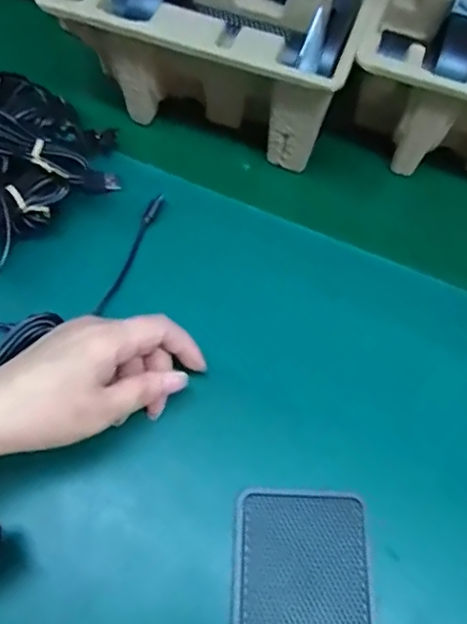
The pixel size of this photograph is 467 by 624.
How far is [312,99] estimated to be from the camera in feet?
1.260

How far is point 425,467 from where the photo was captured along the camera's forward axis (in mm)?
384

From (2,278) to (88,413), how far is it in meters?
0.162

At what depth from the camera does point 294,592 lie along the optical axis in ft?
1.053

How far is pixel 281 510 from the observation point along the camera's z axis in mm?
336

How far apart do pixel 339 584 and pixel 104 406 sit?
167 millimetres

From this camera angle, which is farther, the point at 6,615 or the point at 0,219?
the point at 0,219

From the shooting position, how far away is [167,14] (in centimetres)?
38.3

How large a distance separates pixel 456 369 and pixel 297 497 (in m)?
0.153

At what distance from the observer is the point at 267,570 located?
32.3 cm

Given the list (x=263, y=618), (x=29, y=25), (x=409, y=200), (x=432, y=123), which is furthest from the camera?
(x=29, y=25)

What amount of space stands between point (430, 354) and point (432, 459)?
0.241 ft

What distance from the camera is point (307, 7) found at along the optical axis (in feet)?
1.342

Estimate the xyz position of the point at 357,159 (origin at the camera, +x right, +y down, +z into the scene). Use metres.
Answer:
(0.115, -0.140, 0.504)

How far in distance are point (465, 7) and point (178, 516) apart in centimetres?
43.5

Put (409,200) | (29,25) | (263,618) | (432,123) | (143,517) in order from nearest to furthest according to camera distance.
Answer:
(263,618), (143,517), (432,123), (409,200), (29,25)

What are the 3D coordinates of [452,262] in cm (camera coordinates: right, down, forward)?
(21.1, -4.8, 52.9)

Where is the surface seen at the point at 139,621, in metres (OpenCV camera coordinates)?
(-0.056, 0.184, 0.345)

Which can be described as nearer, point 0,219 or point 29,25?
point 0,219

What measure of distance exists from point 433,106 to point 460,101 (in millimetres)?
19

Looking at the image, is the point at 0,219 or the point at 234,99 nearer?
the point at 0,219

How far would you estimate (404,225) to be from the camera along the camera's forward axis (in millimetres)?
523

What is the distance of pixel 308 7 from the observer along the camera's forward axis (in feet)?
1.342
